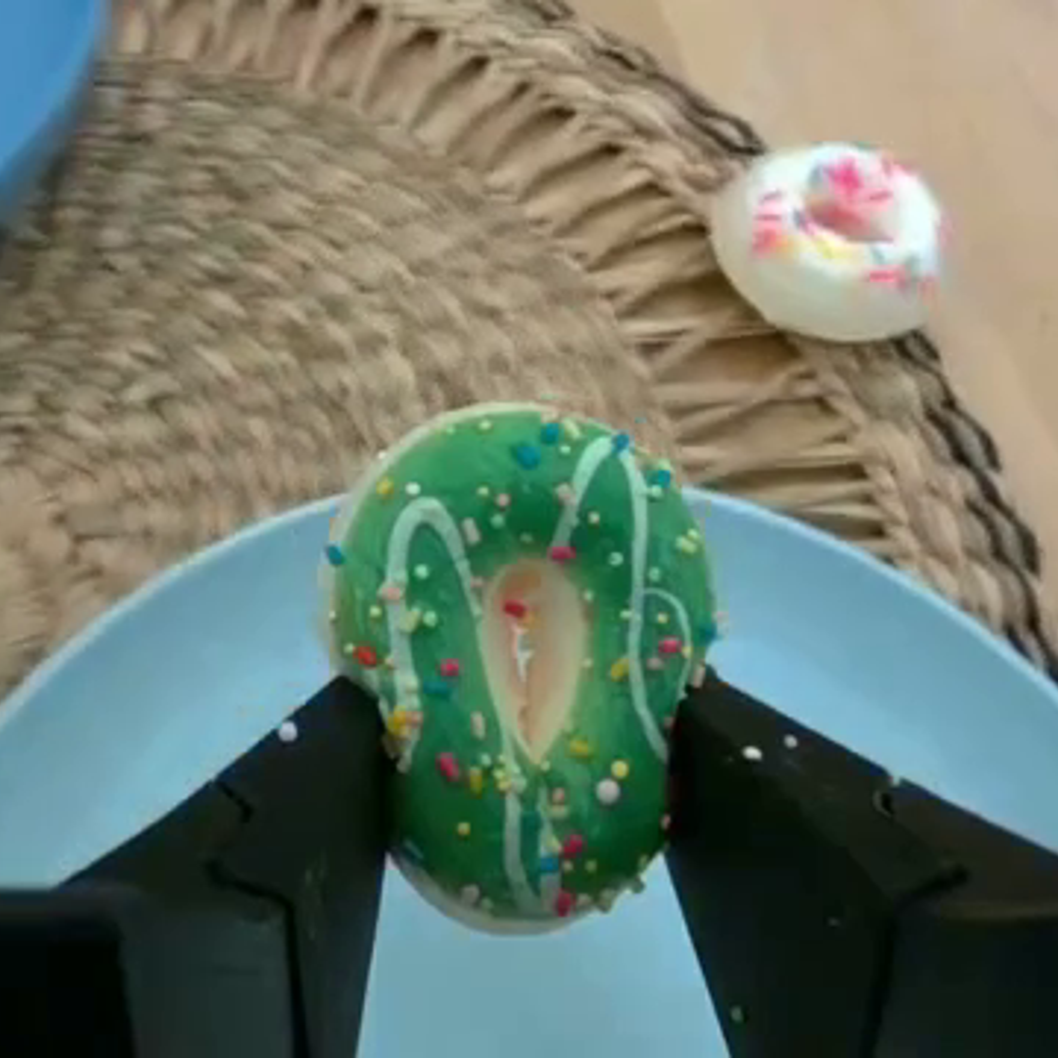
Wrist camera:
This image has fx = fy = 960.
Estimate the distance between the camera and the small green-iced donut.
9.2 centimetres.

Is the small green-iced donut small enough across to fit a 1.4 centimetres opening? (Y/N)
N.

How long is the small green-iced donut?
4.9 centimetres.

